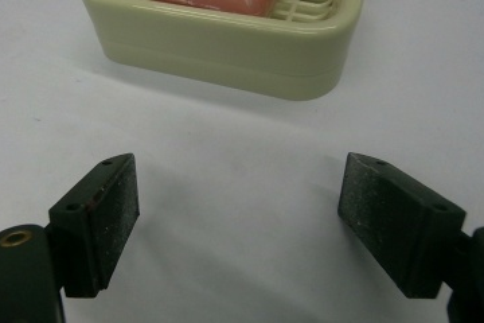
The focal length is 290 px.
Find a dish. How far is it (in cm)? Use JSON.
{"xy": [226, 54], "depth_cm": 12.0}
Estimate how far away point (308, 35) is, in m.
0.104
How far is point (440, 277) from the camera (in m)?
0.063
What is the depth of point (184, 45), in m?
0.124
